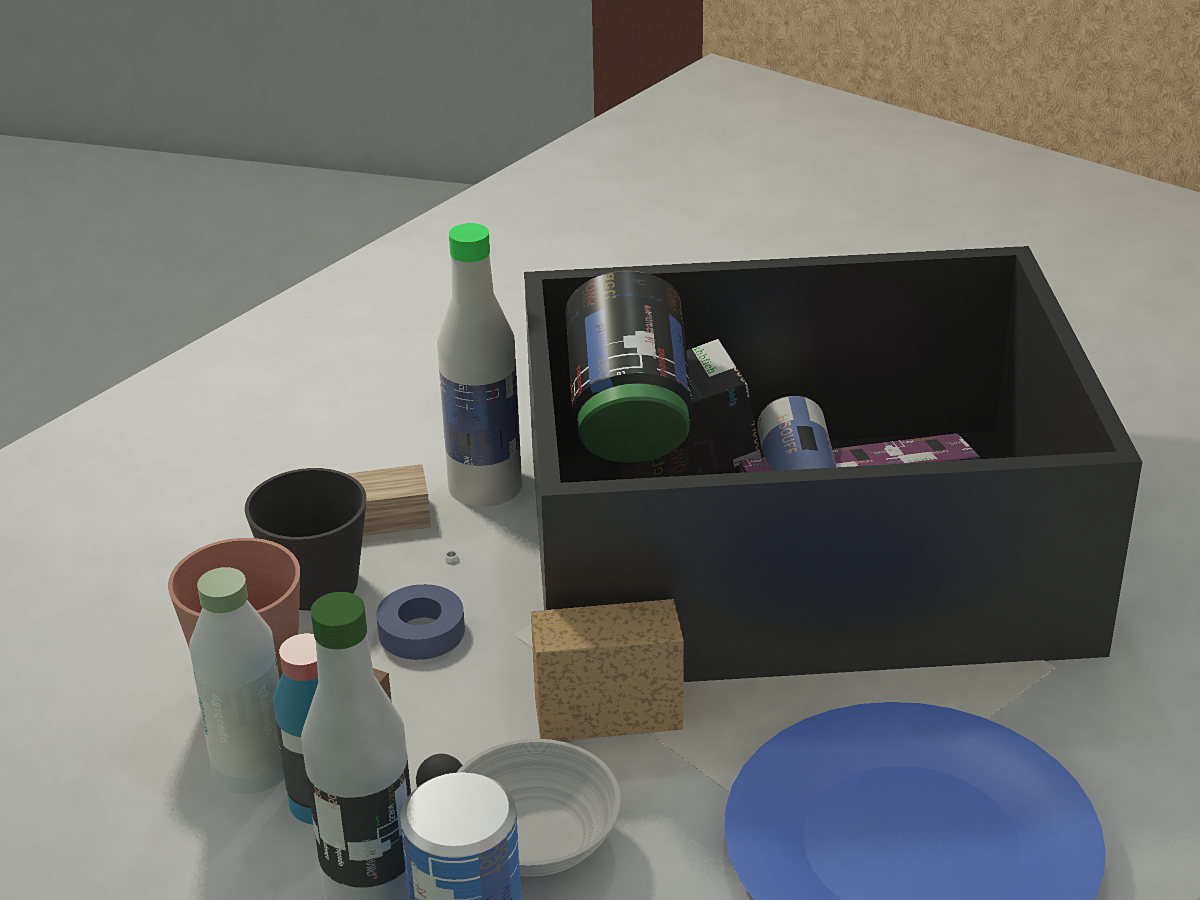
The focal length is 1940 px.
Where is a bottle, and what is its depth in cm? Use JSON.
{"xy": [354, 761], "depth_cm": 110.7}
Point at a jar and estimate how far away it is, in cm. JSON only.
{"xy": [628, 366], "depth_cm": 137.8}
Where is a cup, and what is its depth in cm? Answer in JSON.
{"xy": [312, 514], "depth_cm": 147.5}
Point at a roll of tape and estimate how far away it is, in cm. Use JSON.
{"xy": [420, 635], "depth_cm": 138.8}
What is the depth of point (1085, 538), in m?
1.321
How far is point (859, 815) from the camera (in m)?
1.253
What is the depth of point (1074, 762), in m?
1.296
